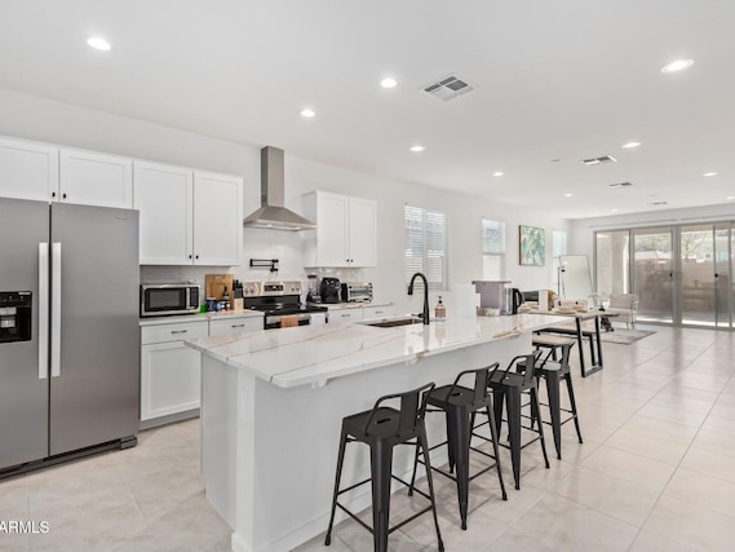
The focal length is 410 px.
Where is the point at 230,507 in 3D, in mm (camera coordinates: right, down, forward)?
(-699, 1183, 2106)

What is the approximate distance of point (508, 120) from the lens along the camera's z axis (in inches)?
152

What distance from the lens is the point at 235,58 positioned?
9.08 feet

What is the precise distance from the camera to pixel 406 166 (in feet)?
18.1

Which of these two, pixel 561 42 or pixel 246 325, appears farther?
pixel 246 325

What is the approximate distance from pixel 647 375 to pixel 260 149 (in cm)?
547

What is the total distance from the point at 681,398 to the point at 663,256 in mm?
6916

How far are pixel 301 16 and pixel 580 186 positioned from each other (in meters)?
5.96

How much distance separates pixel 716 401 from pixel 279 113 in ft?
16.7

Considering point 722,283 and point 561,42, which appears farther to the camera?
point 722,283

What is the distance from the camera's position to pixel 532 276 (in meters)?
9.62

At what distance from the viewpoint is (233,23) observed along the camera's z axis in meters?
2.39

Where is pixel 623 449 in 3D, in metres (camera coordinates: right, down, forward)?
(1.89, 1.28, 3.02)

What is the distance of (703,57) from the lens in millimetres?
2698

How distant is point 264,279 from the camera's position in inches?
189

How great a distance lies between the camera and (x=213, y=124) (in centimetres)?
399

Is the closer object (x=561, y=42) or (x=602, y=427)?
(x=561, y=42)

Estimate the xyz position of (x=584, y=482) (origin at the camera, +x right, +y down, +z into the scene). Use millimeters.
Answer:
(1358, 1292, 2555)

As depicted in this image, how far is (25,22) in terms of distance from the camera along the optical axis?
2401mm

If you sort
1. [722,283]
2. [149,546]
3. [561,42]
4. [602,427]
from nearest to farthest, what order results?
1. [149,546]
2. [561,42]
3. [602,427]
4. [722,283]

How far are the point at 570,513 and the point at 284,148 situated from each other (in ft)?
13.9

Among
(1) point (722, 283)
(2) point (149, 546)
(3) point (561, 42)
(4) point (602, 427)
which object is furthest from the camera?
(1) point (722, 283)

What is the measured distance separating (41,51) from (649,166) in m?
6.53
